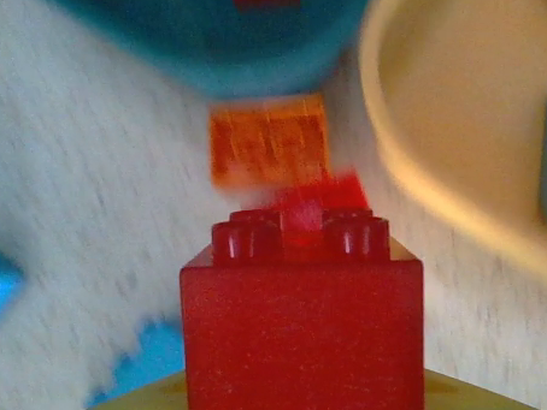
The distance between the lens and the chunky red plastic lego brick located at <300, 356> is 2.3 inches.
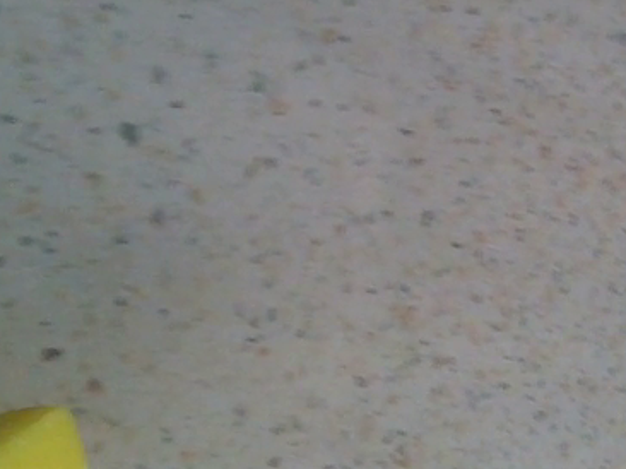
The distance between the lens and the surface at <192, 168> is 5.1 inches.
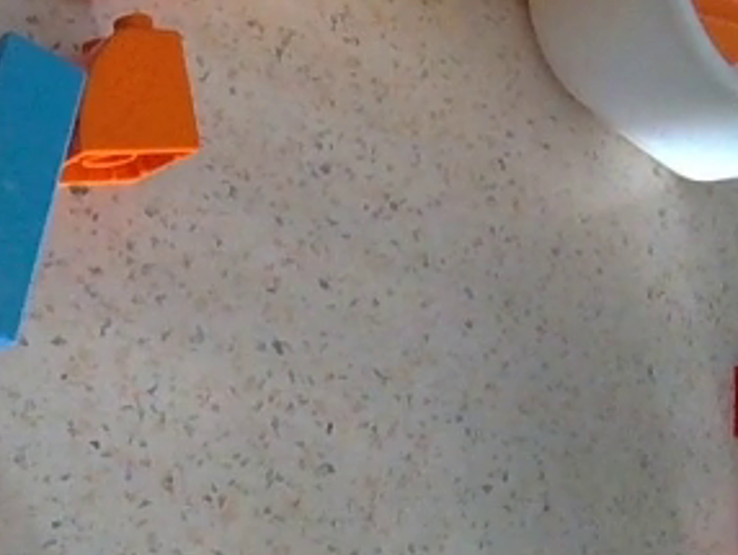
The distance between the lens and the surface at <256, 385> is 10.8 inches.
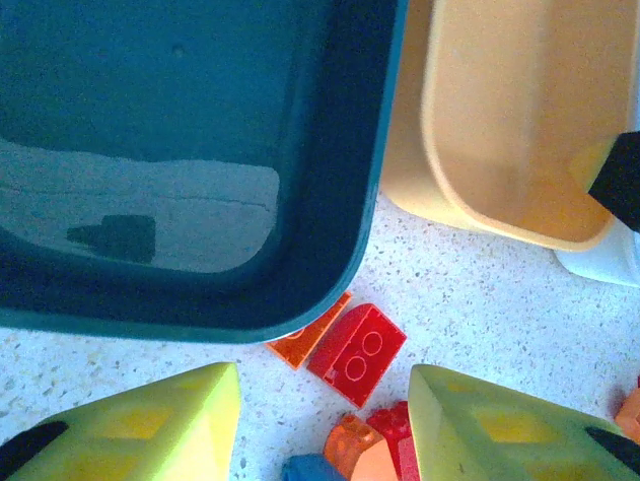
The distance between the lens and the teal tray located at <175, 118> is 7.3 inches.
